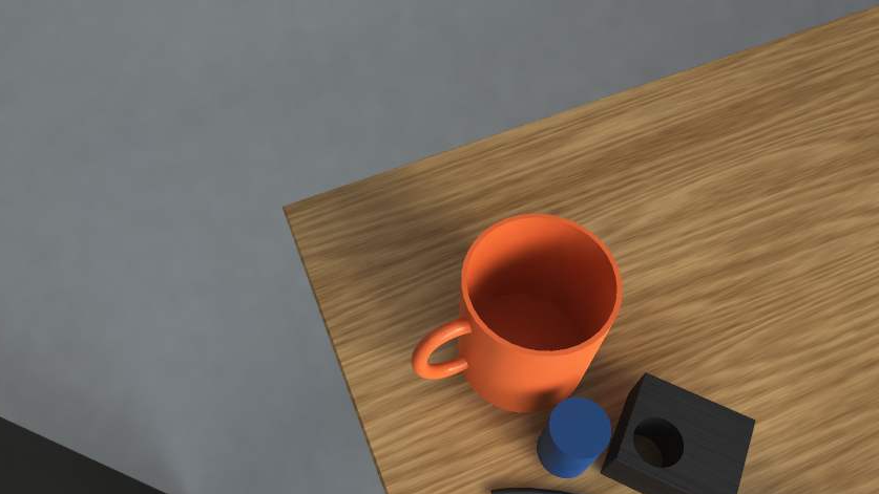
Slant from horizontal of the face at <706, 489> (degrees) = 0
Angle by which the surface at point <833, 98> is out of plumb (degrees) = 90
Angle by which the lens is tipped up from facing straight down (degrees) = 30
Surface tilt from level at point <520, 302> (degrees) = 0
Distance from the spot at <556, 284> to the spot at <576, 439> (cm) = 11.7
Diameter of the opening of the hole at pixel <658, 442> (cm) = 3.0
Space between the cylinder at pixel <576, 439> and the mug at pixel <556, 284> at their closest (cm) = 1.1
